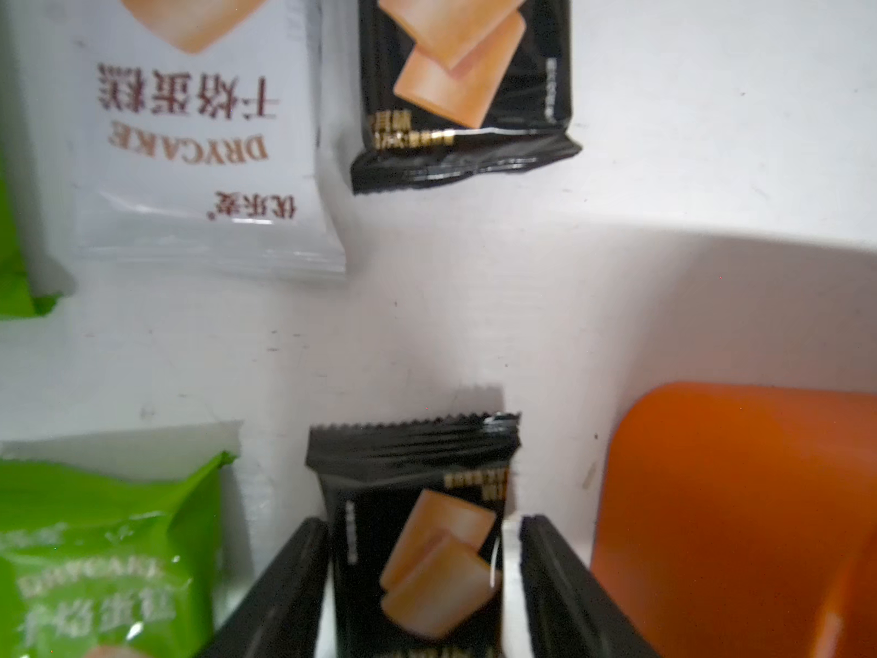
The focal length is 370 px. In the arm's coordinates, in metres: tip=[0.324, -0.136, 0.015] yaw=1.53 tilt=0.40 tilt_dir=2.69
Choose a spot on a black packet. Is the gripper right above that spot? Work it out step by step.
Black packet: at (413, 542)
Where the gripper would land: (427, 531)
Offset right in the picture ≈ -0.004 m
Offset up in the picture ≈ 0.004 m
Picture right, in the arm's axes = (cos(yaw), sin(yaw)) = (cos(1.53), sin(1.53)) = (0.041, 0.999)
Picture up, in the arm's axes = (-sin(yaw), cos(yaw)) = (-0.999, 0.041)
Move = offset right · picture right + offset up · picture up = -0.004 · (0.041, 0.999) + 0.004 · (-0.999, 0.041) = (-0.004, -0.004) m
Goal = tip + move = (0.324, -0.136) + (-0.004, -0.004) = (0.320, -0.140) m
Distance to move = √((-0.004)² + (-0.004)²) = 0.006 m
Lined up (within 0.02 m)? 0.006 < 0.02, so yes
